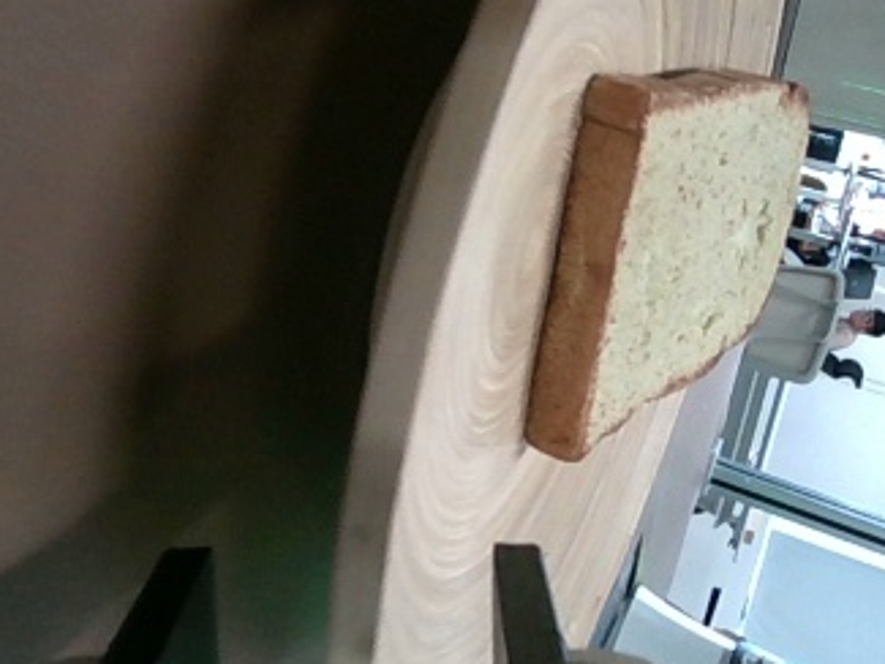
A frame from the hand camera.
Distance the end effector must still advance to come level with the bread?
1) 33.4 cm
2) 15.4 cm
3) 10.5 cm
4) 22.7 cm
3
With depth held fixed, what translation aligns the gripper with the bread?
1) left 7.5 cm, up 6.5 cm
2) right 7.5 cm, down 6.5 cm
3) left 7.5 cm, down 6.5 cm
4) right 7.5 cm, up 6.5 cm
4
